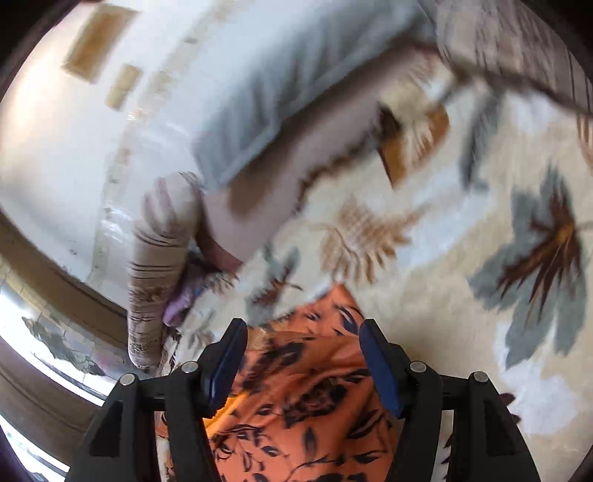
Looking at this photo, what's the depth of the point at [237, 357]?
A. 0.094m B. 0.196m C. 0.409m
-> A
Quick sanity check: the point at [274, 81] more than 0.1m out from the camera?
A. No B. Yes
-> B
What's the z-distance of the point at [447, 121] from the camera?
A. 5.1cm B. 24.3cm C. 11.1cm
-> B
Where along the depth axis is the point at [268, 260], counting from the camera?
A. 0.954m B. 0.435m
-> B
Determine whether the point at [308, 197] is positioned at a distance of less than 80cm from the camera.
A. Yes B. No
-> A
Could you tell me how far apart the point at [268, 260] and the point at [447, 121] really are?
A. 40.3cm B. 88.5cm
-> A
